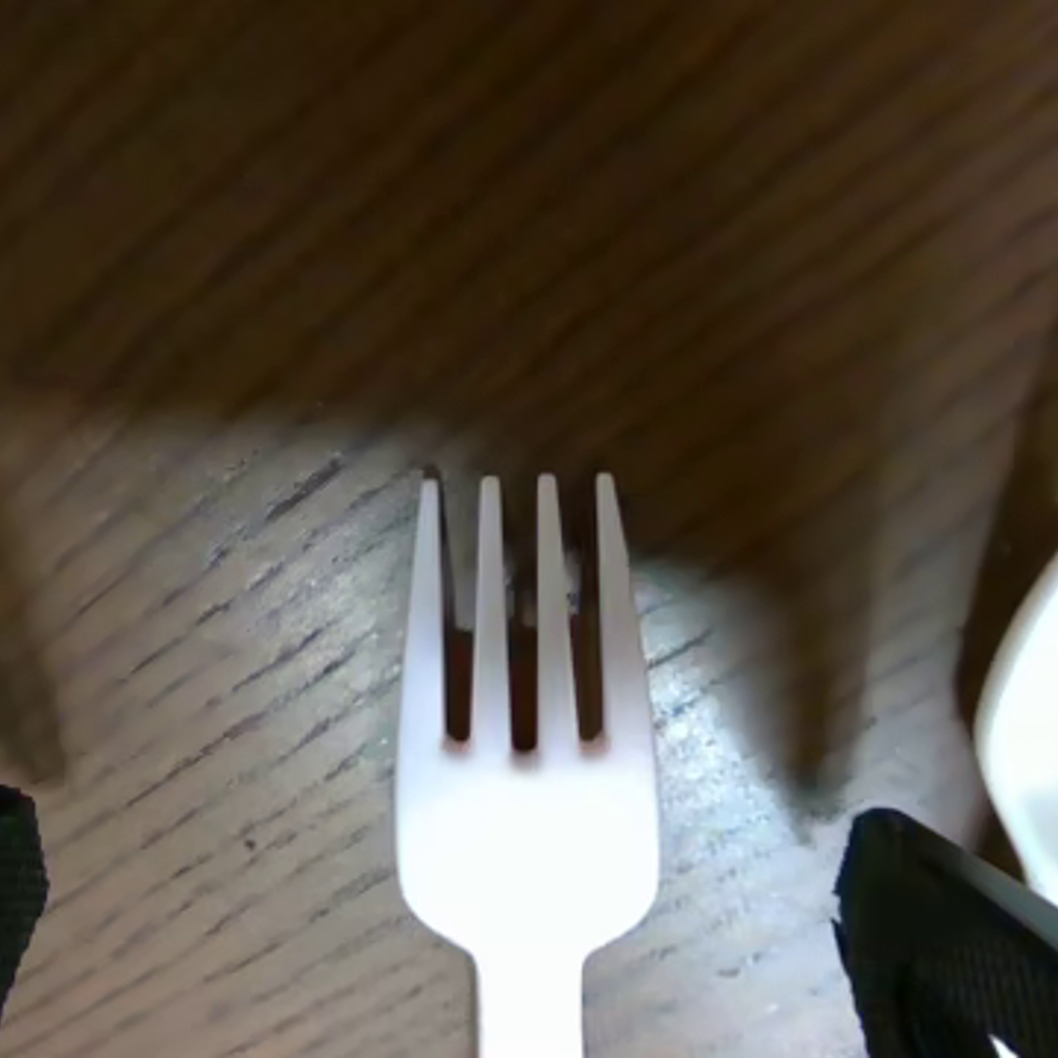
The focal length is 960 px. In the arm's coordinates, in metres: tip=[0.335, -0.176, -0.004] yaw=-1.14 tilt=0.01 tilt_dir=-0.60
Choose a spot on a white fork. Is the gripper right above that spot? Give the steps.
White fork: pixel (527, 839)
Spot straight below the gripper: (430, 875)
Offset right in the image ≈ 0.009 m
Offset up in the image ≈ 0.007 m
Image right, in the arm's axes = (cos(yaw), sin(yaw)) = (cos(-1.14), sin(-1.14)) = (0.418, -0.909)
Image up, in the arm's axes = (-sin(yaw), cos(yaw)) = (0.909, 0.418)
Move = offset right × image right + offset up × image up = 0.009 × (0.418, -0.909) + 0.007 × (0.909, 0.418) = (0.010, -0.005) m
Target = tip + move = (0.335, -0.176) + (0.010, -0.005) = (0.345, -0.181) m
Length of the move = √(0.010² + (-0.005)²) = 0.011 m
Lined up (within 0.02 m)? 0.011 < 0.02, so yes
